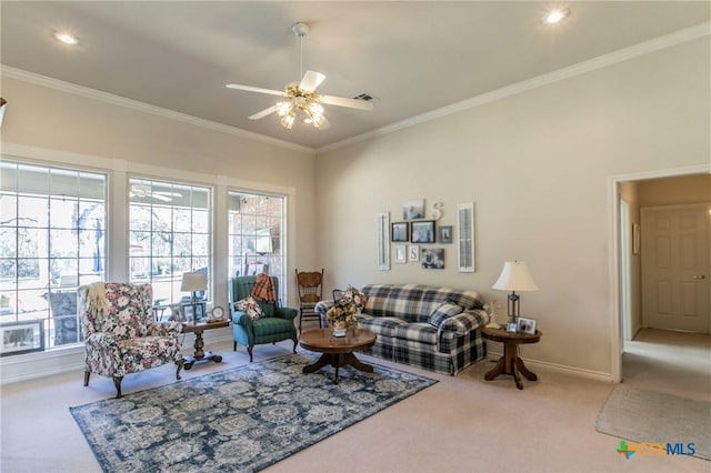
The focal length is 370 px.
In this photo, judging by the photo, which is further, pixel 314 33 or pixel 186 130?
pixel 186 130

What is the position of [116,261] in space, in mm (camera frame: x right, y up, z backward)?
(-2995, -313, -4656)

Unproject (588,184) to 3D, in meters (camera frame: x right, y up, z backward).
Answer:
(2.48, 0.55, -3.96)

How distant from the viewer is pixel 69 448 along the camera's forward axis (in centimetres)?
258

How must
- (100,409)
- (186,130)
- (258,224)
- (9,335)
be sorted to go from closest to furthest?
1. (100,409)
2. (9,335)
3. (186,130)
4. (258,224)

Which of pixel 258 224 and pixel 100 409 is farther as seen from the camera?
pixel 258 224

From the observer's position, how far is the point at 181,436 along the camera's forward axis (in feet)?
8.91

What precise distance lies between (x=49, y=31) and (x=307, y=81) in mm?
2439

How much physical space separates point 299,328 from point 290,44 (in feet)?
14.4

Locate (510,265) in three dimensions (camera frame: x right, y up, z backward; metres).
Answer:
(1.58, -0.30, -3.79)

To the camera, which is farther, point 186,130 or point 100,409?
point 186,130

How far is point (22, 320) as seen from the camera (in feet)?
13.5

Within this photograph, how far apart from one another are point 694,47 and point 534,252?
7.73 feet

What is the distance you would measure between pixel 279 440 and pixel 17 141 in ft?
13.7

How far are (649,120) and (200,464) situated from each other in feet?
15.7

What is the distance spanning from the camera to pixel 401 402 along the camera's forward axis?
3305 mm

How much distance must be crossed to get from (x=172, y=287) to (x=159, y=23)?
3.38 m

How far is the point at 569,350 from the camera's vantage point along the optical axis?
406 cm

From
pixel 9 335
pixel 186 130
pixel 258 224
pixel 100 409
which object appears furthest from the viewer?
pixel 258 224

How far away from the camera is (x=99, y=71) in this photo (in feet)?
13.1

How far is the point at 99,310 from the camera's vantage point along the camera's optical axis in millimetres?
3889

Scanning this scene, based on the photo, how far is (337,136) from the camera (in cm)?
623

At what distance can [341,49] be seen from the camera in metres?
3.60
